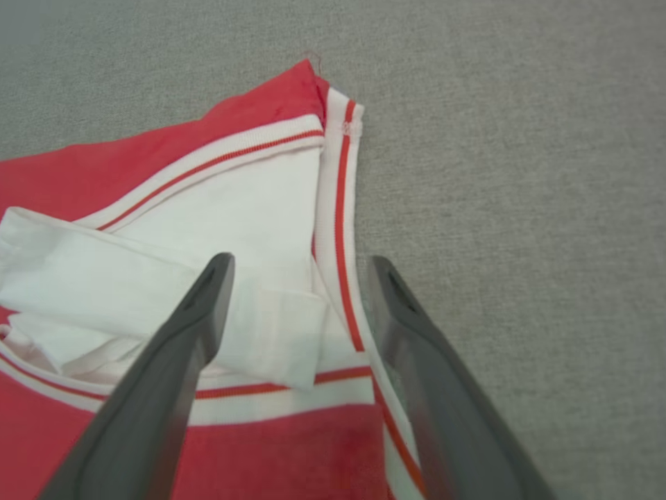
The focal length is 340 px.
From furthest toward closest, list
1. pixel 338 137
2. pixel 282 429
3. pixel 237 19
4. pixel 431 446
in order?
pixel 237 19 → pixel 338 137 → pixel 282 429 → pixel 431 446

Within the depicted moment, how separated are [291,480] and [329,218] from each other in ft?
0.308

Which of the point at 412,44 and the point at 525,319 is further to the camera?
the point at 412,44

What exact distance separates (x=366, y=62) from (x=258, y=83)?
56 millimetres

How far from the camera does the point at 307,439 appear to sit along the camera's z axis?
112mm

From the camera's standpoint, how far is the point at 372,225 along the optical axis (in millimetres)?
141

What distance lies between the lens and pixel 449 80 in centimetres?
16.0

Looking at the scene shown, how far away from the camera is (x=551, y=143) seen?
0.477 ft

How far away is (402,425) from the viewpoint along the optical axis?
0.115 m

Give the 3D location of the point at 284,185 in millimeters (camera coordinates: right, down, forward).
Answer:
(-20, -26, 135)

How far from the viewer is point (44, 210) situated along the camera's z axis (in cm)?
14.9

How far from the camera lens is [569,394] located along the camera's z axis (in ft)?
0.392

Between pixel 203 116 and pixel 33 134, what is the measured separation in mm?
111

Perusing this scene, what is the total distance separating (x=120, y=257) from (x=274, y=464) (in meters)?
0.095

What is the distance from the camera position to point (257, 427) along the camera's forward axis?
0.378ft

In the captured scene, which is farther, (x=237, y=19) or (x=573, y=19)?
(x=237, y=19)

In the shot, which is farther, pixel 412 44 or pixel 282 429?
pixel 412 44

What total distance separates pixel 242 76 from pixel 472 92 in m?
0.114

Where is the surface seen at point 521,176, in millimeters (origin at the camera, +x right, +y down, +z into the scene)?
(76, -30, 142)

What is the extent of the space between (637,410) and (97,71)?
11.99 inches

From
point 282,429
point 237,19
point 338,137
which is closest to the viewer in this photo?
point 282,429

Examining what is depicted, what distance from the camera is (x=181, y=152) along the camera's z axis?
14.6 centimetres

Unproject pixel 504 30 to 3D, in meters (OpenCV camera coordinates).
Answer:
(0.083, -0.107, 0.167)
